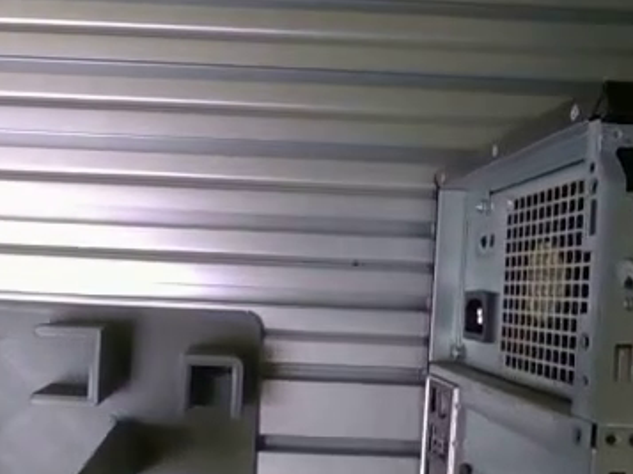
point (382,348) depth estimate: 15.0 in.
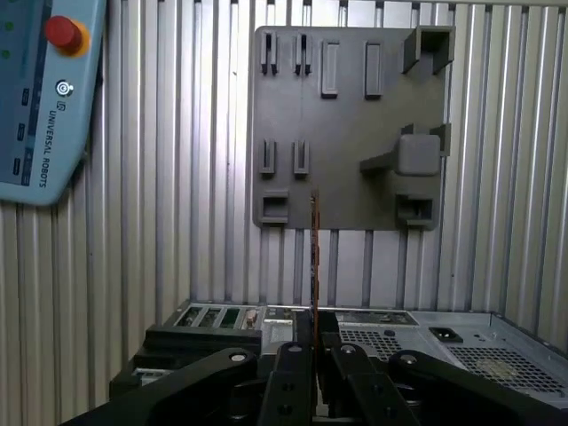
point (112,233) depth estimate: 15.4 in.
